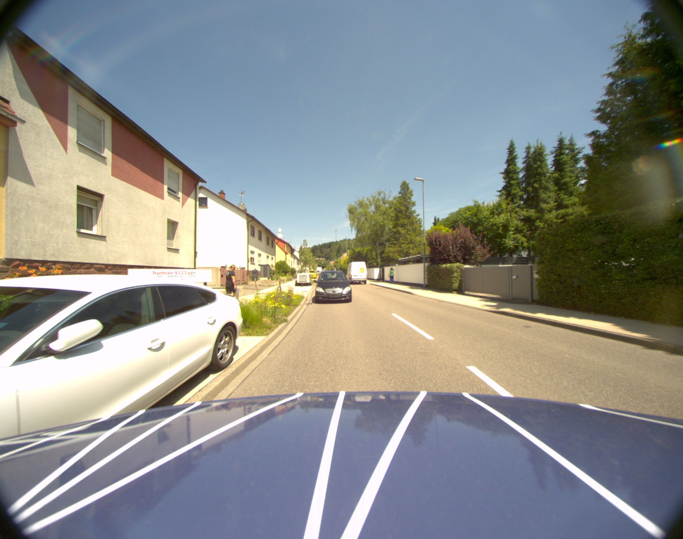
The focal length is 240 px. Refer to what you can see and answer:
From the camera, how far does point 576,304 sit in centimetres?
729

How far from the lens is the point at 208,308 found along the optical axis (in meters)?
3.35

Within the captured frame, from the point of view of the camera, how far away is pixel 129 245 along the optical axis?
9.46 meters

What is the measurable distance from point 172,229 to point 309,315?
9220 millimetres

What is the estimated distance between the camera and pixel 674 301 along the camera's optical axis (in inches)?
205

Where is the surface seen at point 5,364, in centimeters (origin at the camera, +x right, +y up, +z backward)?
(-211, -58, -150)

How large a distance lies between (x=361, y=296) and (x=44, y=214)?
43.8ft

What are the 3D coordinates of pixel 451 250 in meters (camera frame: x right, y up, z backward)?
(7.07, 1.38, -15.58)

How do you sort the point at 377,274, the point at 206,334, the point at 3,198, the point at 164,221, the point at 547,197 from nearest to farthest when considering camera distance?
the point at 206,334
the point at 3,198
the point at 164,221
the point at 547,197
the point at 377,274

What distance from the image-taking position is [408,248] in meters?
26.9

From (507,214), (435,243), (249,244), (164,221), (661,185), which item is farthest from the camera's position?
(249,244)

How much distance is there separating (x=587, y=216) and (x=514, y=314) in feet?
18.8

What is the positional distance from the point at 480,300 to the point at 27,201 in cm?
1640

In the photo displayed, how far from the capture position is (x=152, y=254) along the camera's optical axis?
10737 mm

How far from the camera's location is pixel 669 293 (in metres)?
5.37

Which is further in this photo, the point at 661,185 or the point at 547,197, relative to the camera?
the point at 547,197

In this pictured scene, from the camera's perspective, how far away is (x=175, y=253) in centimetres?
1241

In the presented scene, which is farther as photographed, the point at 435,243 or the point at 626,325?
the point at 435,243

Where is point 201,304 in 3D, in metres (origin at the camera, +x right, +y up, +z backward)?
(-1.97, -0.45, -3.34)

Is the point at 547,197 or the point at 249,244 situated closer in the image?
the point at 547,197

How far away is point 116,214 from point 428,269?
1685 cm

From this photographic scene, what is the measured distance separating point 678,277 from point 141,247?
53.9ft

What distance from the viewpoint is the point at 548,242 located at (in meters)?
8.04
